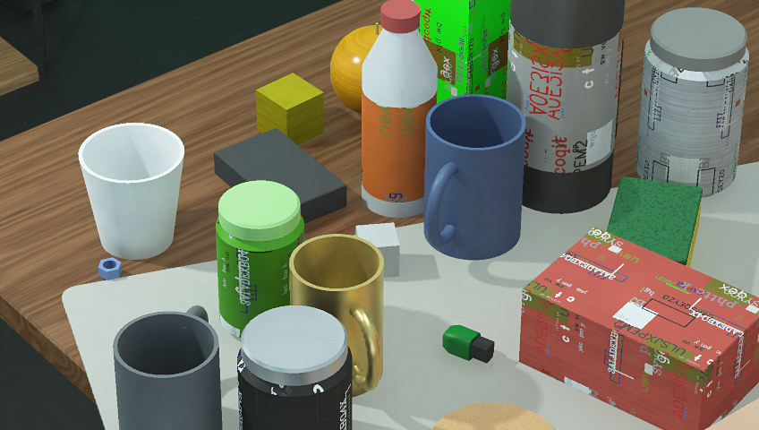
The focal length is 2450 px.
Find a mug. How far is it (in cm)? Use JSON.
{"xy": [473, 176], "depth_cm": 185.2}
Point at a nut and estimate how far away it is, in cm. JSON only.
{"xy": [109, 269], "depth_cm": 187.3}
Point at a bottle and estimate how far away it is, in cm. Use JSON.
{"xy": [396, 113], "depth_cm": 188.9}
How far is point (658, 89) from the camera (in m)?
1.915
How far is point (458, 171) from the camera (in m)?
1.852
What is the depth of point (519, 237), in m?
1.922
